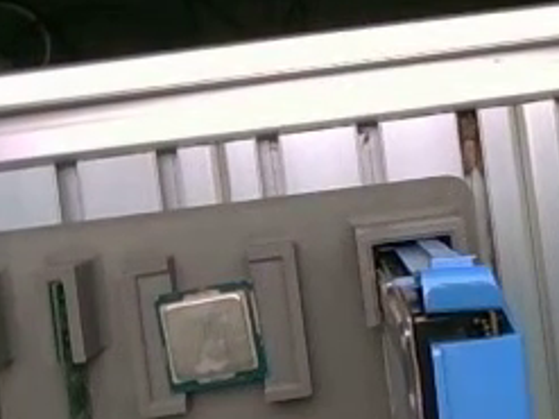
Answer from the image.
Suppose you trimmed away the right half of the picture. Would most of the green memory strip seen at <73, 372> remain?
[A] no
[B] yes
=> B
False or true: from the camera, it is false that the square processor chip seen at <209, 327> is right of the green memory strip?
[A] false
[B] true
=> A
